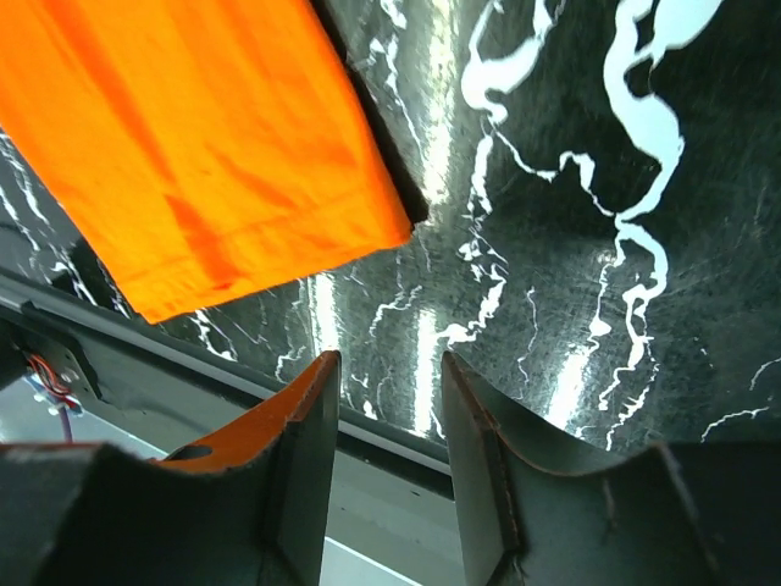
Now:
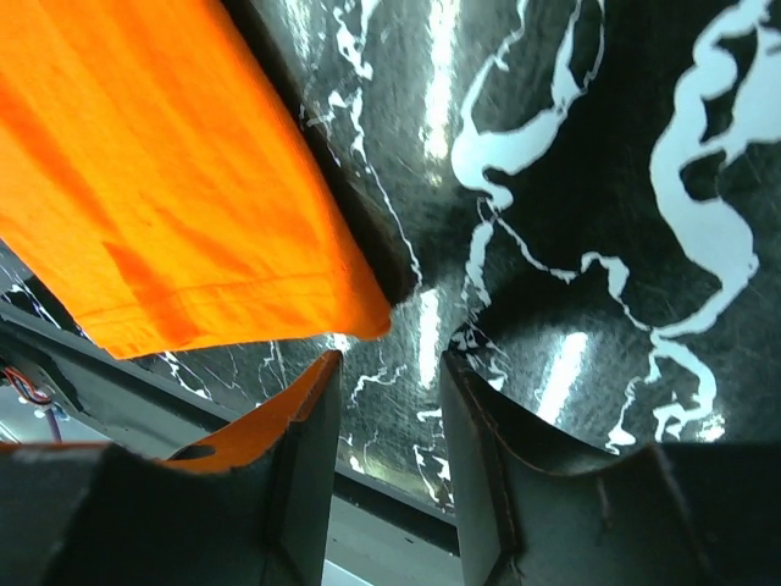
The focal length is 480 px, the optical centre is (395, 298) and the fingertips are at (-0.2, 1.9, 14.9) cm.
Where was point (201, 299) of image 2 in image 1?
[245, 239]
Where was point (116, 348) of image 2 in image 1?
[153, 311]
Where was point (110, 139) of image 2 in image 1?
[186, 96]
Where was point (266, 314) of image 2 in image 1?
[303, 243]
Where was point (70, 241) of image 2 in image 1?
[129, 202]
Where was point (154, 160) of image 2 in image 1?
[222, 111]
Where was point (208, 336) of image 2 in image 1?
[245, 280]
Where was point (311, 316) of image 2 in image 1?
[344, 236]
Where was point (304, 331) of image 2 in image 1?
[335, 257]
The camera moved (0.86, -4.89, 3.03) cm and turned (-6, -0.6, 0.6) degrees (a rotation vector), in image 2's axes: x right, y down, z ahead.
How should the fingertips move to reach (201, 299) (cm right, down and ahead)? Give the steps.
In image 1: (245, 239)
Lens distortion: small
Without the rotation = (245, 239) rotated by (6, 0.6, -0.6) degrees = (247, 189)
Shift in y = 189 - 299 = -110 px
Pixels from centre = 189 - 298 = -109 px
Depth = (focal length * move down - pixels from centre * move ahead) / shift = (480 * (-4.89) - (-109) * 3.03) / (-110) = (-2347.2 - (-330.27)) / (-110) = -2016.93 / (-110) = 18.3 cm
Right of the camera = (x - centre x) * depth / focal length = (201 - 395) * 18.3 / 480 = -7.4 cm
Down from the camera = (y - centre y) * depth / focal length = (299 - 298) * 18.3 / 480 = 0.0 cm
Offset = (right, down, depth) - fingertips = (-7.4, 0.0, 18.3) - (-0.2, 1.9, 14.9) = (-7.2, -1.9, 3.4) cm
If I closed now, would that point be between the fingertips? no
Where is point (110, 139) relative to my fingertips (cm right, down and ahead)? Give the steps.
In image 1: (186, 96)
Lens distortion: small
Without the rotation = (186, 96) rotated by (6, 0.6, -0.6) degrees = (179, 37)
Shift in y = 37 - 139 = -102 px
Pixels from centre = 37 - 298 = -261 px
Depth = (focal length * move down - pixels from centre * move ahead) / shift = (480 * (-4.89) - (-261) * 3.03) / (-102) = (-2347.2 - (-790.83)) / (-102) = -1556.37 / (-102) = 15.3 cm
Right of the camera = (x - centre x) * depth / focal length = (110 - 395) * 15.3 / 480 = -9.1 cm
Down from the camera = (y - centre y) * depth / focal length = (139 - 298) * 15.3 / 480 = -5.1 cm
Offset = (right, down, depth) - fingertips = (-9.1, -5.1, 15.3) - (-0.2, 1.9, 14.9) = (-8.9, -7.0, 0.4) cm
If I closed now, would that point be between the fingertips? no
